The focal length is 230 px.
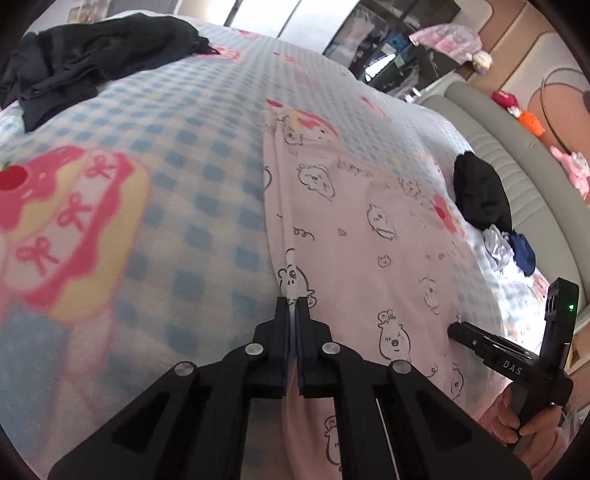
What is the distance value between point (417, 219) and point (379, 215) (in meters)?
0.083

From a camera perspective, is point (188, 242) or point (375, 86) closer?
point (188, 242)

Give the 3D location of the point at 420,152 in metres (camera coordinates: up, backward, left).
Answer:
(0.292, -0.586, -0.414)

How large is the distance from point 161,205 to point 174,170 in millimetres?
32

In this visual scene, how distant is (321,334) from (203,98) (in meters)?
0.286

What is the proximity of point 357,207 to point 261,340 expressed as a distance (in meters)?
0.154

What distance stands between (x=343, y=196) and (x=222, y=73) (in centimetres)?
32.4

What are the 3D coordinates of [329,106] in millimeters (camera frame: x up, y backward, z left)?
(304, -427, -87)

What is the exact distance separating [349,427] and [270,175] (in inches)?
6.62

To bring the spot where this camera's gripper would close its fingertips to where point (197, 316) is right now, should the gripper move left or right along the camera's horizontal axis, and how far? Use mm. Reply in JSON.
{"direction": "left", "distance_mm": 43}

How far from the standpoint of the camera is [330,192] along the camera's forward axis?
7.66 inches

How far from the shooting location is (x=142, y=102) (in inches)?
6.65

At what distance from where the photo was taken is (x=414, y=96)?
1118 mm

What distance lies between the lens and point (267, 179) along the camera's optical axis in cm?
17.0

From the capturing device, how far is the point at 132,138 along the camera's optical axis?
126mm

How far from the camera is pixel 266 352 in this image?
77mm

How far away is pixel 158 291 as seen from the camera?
90 mm

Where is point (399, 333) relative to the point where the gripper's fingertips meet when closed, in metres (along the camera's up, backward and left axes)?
(-0.027, -0.006, -0.077)

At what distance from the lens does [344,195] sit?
202 mm

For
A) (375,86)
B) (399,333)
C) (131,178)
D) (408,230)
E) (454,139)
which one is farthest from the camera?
(375,86)

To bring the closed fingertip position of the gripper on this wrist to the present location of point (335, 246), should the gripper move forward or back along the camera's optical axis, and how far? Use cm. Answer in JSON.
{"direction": "forward", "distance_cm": 2.8}

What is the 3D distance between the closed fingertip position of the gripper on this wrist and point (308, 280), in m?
0.018

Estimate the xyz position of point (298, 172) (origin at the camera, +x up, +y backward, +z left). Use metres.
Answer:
(0.064, -0.193, -0.008)

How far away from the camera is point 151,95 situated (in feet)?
0.614

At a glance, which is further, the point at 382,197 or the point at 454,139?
the point at 454,139

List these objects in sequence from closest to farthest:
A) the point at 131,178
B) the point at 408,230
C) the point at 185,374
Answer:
the point at 185,374 < the point at 131,178 < the point at 408,230

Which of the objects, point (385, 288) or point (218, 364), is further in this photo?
point (385, 288)
